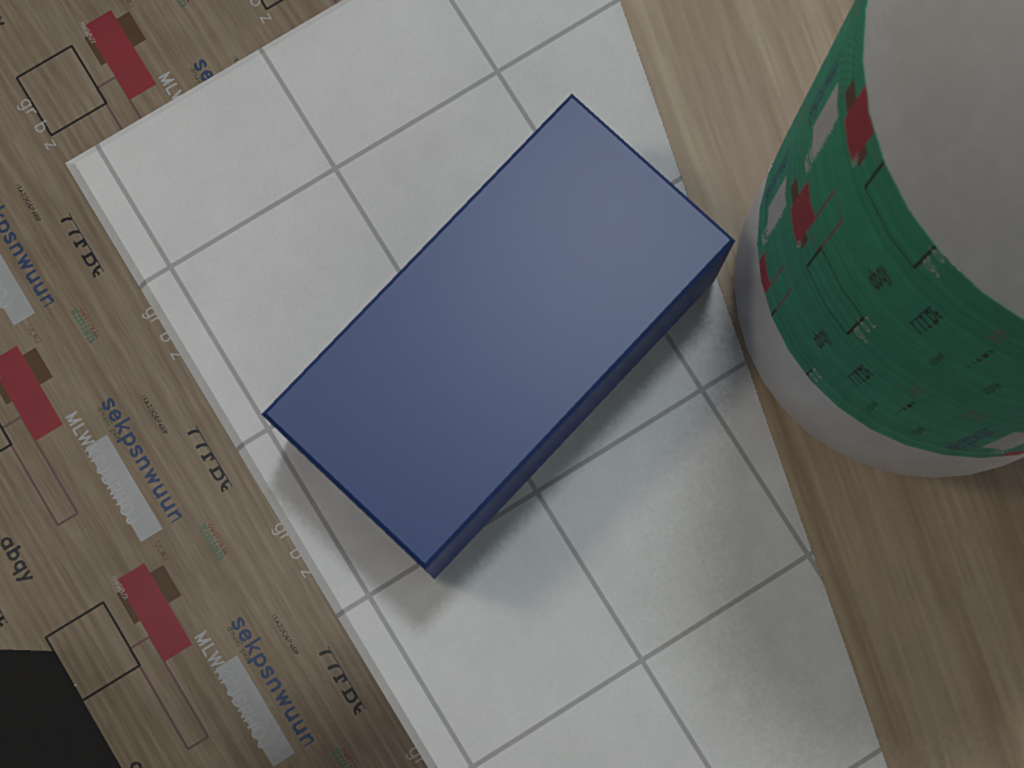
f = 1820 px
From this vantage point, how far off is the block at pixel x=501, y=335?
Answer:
0.368 meters
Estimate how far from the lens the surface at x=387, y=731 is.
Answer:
1.151 meters
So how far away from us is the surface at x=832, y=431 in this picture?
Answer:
0.391 meters
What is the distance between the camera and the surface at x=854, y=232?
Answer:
0.287 meters
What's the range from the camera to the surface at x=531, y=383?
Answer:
0.366 meters
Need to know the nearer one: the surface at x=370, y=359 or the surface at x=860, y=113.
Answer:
The surface at x=860, y=113
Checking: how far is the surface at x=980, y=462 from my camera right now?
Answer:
0.377 meters
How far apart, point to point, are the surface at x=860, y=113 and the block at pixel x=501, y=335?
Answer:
0.120 meters
